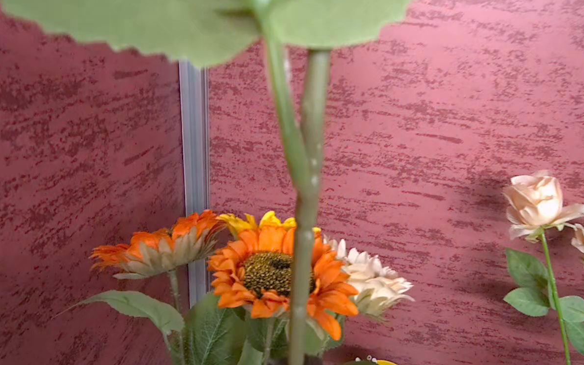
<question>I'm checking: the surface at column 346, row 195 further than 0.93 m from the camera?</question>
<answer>nope</answer>
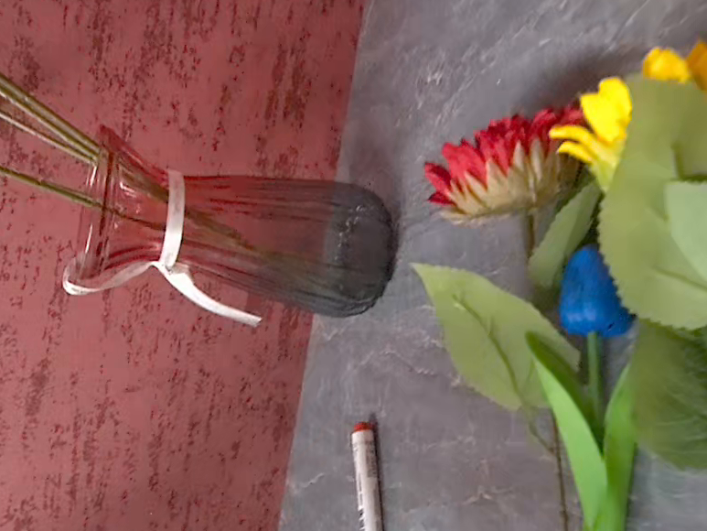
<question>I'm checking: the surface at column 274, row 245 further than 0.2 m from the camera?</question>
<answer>yep</answer>
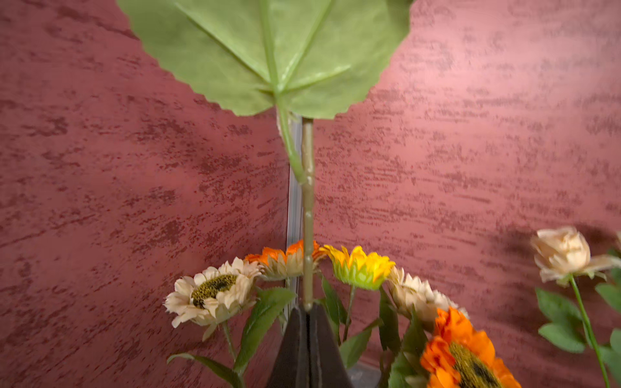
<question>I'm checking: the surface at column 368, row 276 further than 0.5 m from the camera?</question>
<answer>nope</answer>
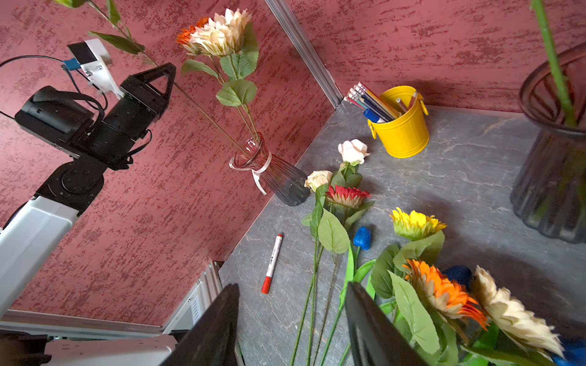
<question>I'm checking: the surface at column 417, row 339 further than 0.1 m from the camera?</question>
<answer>yep</answer>
